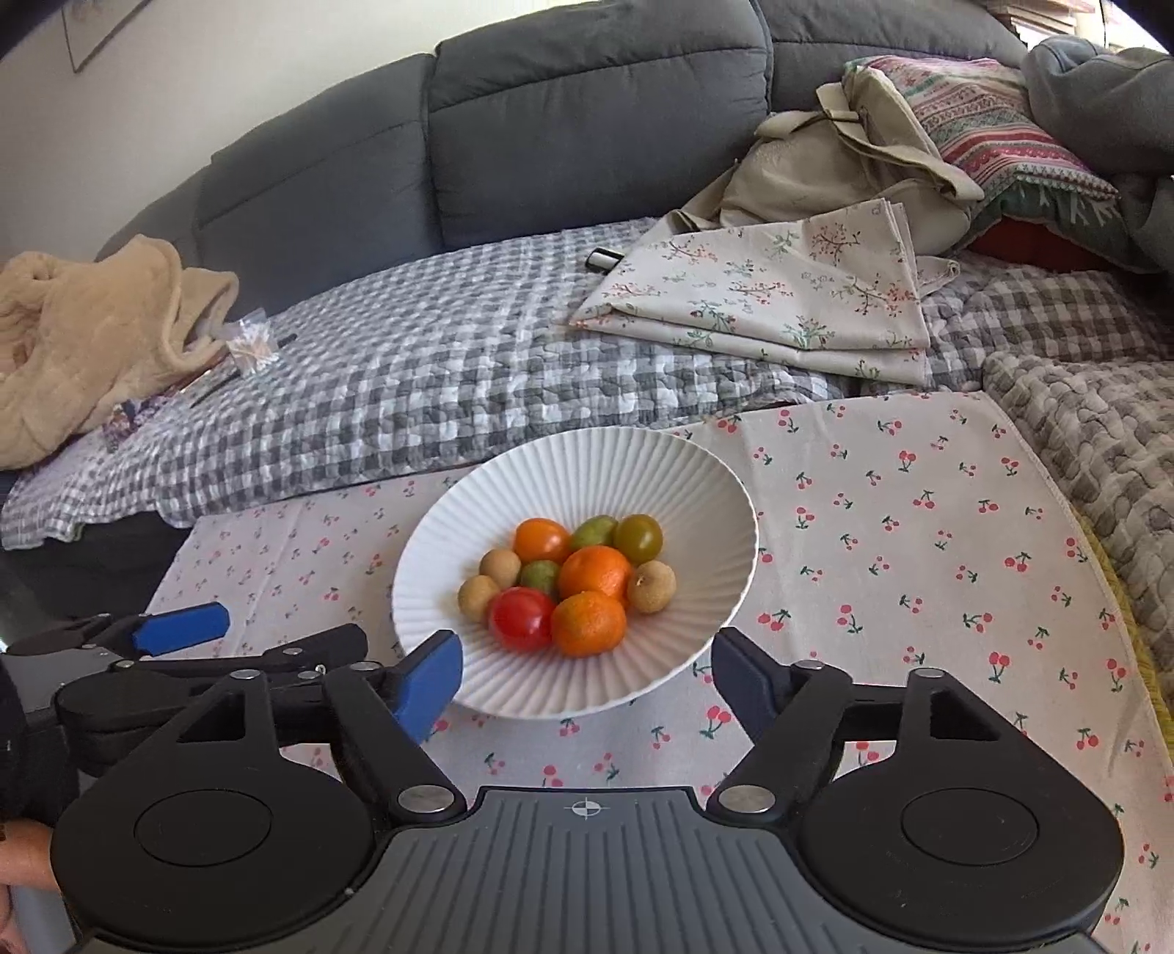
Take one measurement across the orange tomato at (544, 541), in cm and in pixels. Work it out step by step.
Physical size ≈ 3.5 cm
Edges: (513, 541), (569, 541)
Apparent size = 569 - 513 = 56 px
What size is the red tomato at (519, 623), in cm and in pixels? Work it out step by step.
Physical size ≈ 3.4 cm
Edges: (517, 650), (524, 587)
Apparent size = √((524 - 517)² + (650 - 587)²) = 63 px
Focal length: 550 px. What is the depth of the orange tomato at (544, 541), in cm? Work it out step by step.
Depth = focal length · physical size / apparent size = 550 · 3.5 / 56 = 34.4 cm
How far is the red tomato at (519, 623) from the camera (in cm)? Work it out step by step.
Depth = focal length · physical size / apparent size = 550 · 3.4 / 63 = 29.7 cm
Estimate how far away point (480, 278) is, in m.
0.689
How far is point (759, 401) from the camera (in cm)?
38.6
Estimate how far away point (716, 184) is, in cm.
68.1
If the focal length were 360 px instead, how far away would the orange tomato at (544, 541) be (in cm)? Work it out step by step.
Depth = focal length · physical size / apparent size = 360 · 3.5 / 56 = 22.5 cm
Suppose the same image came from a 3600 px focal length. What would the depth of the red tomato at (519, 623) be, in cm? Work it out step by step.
Depth = focal length · physical size / apparent size = 3600 · 3.4 / 63 = 194.3 cm
